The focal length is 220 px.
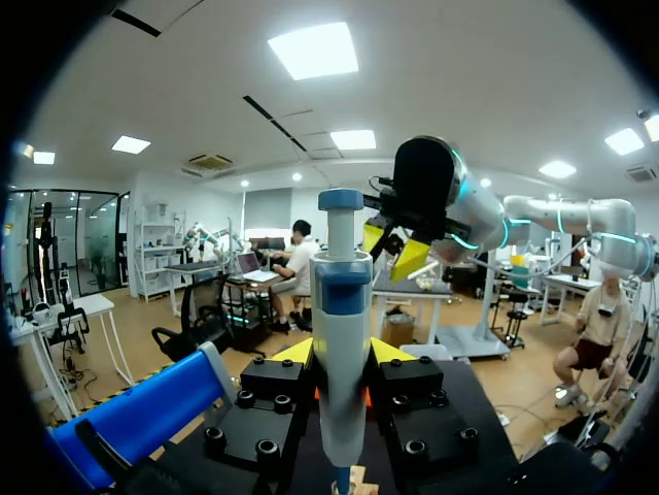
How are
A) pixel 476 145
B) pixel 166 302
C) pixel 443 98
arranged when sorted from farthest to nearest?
pixel 166 302
pixel 476 145
pixel 443 98

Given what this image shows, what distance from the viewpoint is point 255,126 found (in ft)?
7.646

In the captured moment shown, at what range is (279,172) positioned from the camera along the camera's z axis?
13.831ft

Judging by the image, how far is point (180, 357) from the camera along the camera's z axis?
38.05 inches

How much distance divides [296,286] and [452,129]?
2.868m

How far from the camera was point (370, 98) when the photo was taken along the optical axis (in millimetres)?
1834

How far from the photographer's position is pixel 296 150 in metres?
3.298

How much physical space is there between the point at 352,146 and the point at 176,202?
388.2 centimetres

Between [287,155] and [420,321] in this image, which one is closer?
[420,321]

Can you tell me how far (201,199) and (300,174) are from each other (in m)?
2.592

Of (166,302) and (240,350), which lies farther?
(166,302)

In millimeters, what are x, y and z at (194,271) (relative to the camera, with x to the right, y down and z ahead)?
(-1968, 192, 2495)

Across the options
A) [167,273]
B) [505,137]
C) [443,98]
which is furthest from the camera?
[167,273]

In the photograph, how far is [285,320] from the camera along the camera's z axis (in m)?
2.644

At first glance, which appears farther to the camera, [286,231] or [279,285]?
[286,231]

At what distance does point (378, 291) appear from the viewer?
5.903 ft

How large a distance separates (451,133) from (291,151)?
2.535m

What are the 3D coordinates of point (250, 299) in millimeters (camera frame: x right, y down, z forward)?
(-1196, 568, 2755)

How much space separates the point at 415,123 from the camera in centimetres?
226.5

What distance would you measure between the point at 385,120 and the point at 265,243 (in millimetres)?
4402

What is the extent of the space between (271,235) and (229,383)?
19.291 feet

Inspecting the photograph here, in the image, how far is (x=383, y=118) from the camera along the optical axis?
2234 mm

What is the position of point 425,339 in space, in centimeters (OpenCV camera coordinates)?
(104.8, 99.6, 237.6)
